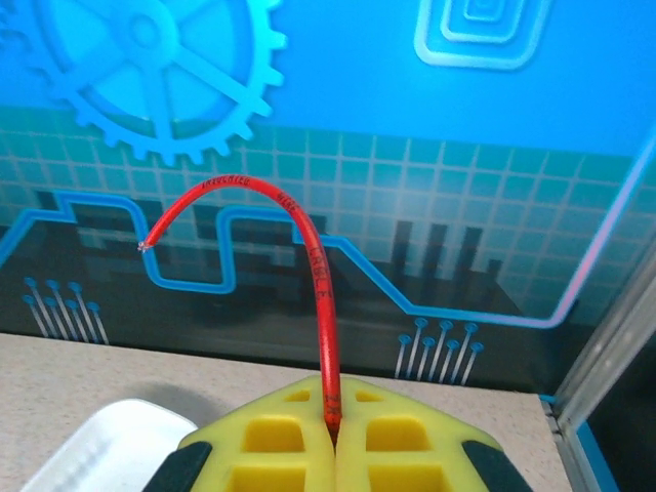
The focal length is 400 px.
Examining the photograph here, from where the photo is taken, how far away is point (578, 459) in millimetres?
580

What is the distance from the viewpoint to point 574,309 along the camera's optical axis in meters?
0.546

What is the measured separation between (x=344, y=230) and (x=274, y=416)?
44.7 cm

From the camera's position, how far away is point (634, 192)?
1.440 feet

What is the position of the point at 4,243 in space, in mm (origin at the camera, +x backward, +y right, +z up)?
(-583, -478, 10)

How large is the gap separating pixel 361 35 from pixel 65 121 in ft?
1.167

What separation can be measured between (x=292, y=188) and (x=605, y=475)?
0.587 m

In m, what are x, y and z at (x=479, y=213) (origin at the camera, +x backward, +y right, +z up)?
(-0.480, 0.179, 0.044)

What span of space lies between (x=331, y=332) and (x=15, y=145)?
1.931 feet

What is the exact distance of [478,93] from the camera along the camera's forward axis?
0.402 metres

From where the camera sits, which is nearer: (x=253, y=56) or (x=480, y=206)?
(x=253, y=56)

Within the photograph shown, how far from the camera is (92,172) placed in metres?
0.503

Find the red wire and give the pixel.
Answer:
(309, 247)

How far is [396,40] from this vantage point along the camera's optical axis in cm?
38.3

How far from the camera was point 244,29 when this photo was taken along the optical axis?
0.392 meters

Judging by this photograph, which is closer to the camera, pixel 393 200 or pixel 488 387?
pixel 393 200

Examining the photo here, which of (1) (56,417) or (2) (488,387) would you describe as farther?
(2) (488,387)

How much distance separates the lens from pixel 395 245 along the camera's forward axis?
1.705 ft
